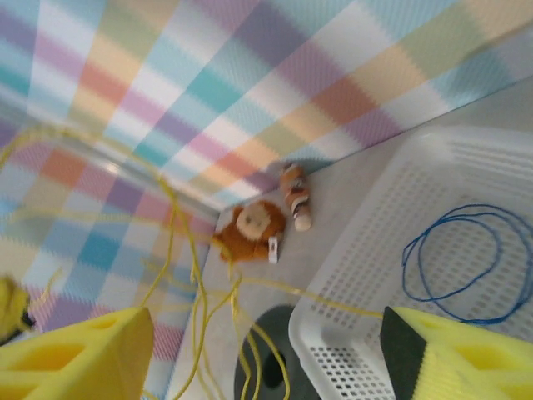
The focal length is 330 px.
Is the small bottle near 293,181 more than 3cm in width? (yes/no)
Yes
Compare the depth of the brown teddy bear near 258,221 and the basket near 445,168. Which is farther?
The brown teddy bear
